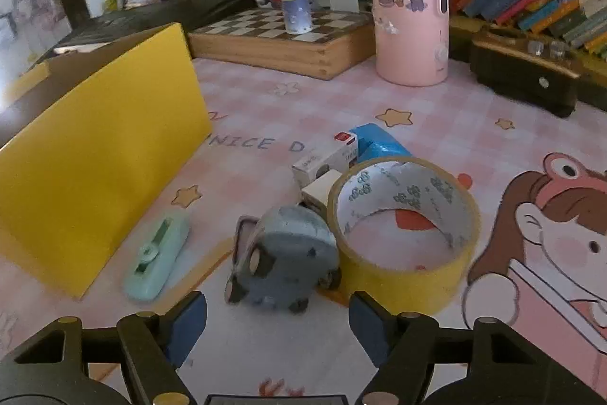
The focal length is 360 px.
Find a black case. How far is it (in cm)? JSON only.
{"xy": [526, 72], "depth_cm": 28.5}
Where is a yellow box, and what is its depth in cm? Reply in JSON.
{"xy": [64, 182], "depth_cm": 20.6}
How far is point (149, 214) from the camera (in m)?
0.285
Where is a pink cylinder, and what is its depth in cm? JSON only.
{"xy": [412, 10], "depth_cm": 29.8}
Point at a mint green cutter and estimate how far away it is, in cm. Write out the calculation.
Position in the image: (157, 257)
Edges: (141, 247), (175, 263)
Apparent size = √((175 - 141)² + (263 - 247)²) = 38 px
Real size ≈ 2.6 cm
Depth = focal length × real size / apparent size = 360 × 2.6 / 38 = 24.6 cm
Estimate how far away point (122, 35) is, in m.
0.720
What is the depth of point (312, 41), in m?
0.380
